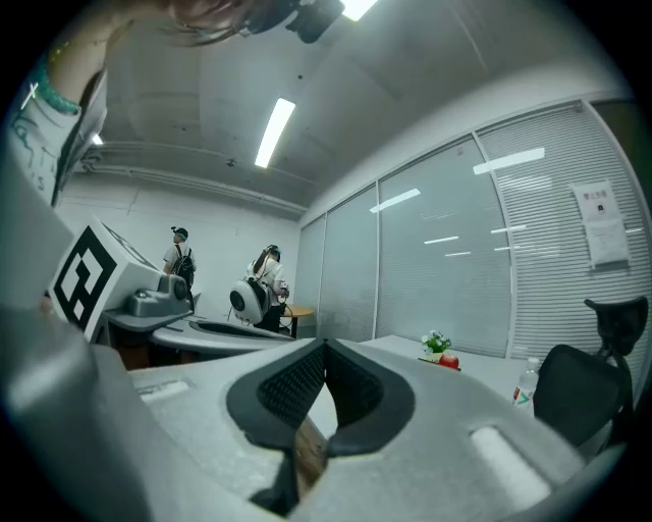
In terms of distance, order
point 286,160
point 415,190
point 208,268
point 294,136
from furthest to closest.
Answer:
point 286,160, point 208,268, point 294,136, point 415,190

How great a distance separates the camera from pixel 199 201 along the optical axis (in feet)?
8.847

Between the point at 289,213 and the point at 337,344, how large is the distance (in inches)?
156.97

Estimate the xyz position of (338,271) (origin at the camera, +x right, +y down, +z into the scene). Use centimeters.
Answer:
(15.8, 13.5, 215.2)

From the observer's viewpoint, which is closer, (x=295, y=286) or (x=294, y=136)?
(x=294, y=136)

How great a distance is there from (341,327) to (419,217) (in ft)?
5.091

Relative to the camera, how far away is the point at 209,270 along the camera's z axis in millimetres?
2684

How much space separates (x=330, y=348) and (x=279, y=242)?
3634mm

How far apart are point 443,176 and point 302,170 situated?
10.164 feet

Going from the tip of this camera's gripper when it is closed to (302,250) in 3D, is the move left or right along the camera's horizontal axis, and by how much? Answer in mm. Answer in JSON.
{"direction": "left", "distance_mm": 571}

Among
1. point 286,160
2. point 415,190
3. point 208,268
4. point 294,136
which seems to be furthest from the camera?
point 286,160

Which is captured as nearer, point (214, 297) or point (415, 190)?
point (415, 190)

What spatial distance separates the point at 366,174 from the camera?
76.36 inches

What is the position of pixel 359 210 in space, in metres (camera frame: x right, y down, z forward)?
(0.424, -0.694, 1.981)

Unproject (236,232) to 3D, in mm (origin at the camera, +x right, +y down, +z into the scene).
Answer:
(-2006, -647, 3082)

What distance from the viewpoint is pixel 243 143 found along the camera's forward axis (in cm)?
241.4

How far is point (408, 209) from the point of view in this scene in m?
1.345

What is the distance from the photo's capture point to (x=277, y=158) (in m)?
2.919

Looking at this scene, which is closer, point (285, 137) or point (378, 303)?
point (378, 303)

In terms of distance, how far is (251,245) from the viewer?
10.497ft

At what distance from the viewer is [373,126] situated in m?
1.903

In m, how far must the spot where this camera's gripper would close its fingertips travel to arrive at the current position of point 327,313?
2.210

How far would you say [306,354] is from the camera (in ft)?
0.274

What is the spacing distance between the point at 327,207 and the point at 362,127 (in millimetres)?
1534

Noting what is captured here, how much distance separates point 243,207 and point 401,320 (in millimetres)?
3730

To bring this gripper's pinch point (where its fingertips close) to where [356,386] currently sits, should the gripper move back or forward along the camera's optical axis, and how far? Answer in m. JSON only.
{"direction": "back", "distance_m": 0.039}

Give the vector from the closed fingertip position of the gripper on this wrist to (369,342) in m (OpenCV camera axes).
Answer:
(0.323, 0.553, 0.960)
